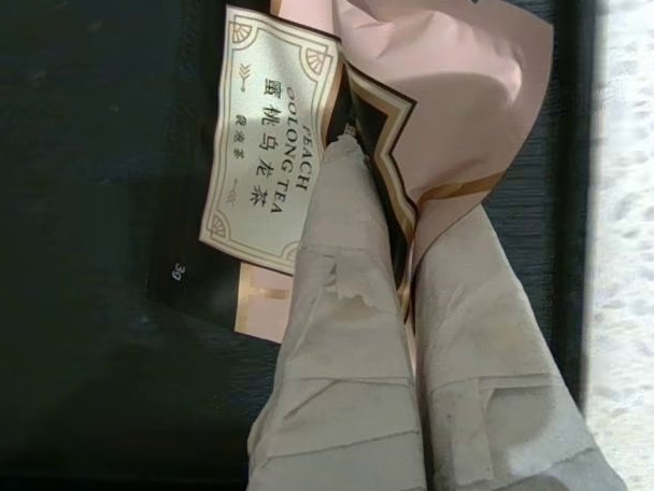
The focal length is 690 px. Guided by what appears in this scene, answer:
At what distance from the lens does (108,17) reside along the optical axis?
5.50 inches

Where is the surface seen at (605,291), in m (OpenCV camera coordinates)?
(0.062, 0.010, 0.155)

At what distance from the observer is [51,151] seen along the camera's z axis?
0.492 ft

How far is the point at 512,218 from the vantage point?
5.88 inches

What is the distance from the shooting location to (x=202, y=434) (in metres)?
0.169

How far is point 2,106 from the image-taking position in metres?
0.148

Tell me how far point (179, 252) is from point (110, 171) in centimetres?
2.3

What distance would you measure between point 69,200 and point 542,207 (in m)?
0.102

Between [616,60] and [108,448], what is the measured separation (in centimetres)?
14.7

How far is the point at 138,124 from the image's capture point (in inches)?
5.75

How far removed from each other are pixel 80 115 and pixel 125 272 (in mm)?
36

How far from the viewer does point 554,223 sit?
0.483 feet

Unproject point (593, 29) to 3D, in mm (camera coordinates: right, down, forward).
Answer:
(52, -42, 134)

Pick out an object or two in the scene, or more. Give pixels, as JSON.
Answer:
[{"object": "sachet", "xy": [421, 57]}]

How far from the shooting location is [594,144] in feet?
0.463
